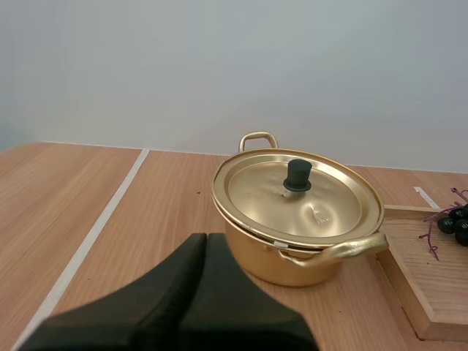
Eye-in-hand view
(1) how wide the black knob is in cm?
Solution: Approximately 2.0 cm.
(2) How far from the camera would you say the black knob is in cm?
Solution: Approximately 27.3 cm.
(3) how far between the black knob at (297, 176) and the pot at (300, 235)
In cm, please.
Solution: Approximately 6.2 cm.
